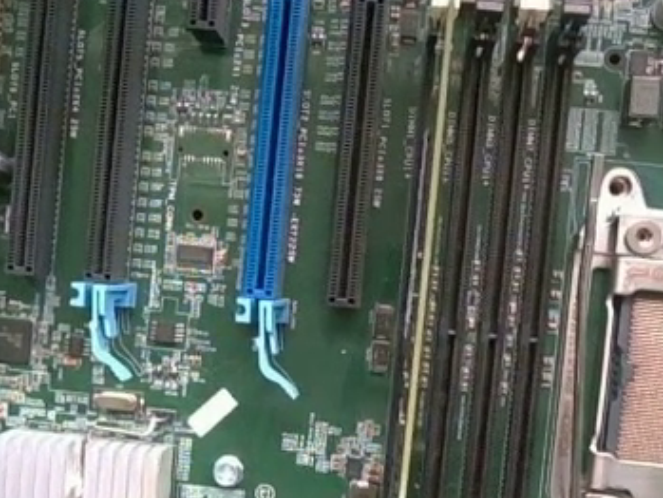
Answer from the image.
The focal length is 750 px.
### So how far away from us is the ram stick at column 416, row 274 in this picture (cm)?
Roughly 19.0 cm

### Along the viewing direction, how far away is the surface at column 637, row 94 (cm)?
Roughly 18.4 cm

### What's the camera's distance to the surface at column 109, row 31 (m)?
Roughly 0.193 m

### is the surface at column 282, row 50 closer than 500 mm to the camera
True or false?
True

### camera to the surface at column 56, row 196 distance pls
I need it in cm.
Roughly 19.9 cm

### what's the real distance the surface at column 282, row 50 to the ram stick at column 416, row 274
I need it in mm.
Roughly 65 mm

